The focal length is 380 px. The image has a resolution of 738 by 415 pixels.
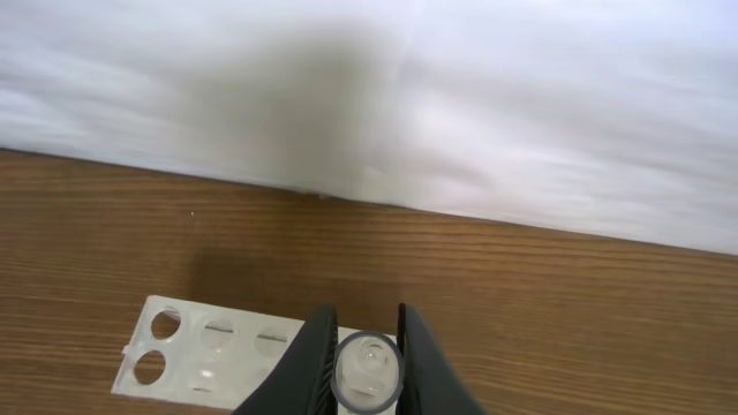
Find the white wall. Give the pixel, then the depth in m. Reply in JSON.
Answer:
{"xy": [519, 105], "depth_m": 0.257}

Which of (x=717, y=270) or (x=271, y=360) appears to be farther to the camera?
(x=717, y=270)

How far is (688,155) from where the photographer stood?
28.3cm

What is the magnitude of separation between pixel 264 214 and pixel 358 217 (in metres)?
0.089

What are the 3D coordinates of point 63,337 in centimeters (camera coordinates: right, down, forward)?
(-23.0, 9.6, 28.4)

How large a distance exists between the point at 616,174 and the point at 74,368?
450 mm

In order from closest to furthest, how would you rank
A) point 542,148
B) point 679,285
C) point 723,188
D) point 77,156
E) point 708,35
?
point 708,35 < point 542,148 < point 723,188 < point 77,156 < point 679,285

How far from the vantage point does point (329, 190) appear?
37.0 cm

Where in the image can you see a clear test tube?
(367, 371)

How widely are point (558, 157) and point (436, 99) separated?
118 millimetres

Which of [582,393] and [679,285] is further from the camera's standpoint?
[679,285]

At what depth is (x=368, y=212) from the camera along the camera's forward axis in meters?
0.375

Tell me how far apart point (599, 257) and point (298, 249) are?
0.314m

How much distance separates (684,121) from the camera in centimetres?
25.5

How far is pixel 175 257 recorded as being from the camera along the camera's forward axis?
0.324 m

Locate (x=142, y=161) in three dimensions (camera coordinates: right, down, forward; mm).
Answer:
(-209, -46, 349)

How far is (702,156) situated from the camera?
283 millimetres

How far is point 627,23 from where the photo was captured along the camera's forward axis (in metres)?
0.202

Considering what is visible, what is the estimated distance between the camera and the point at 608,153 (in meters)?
0.291
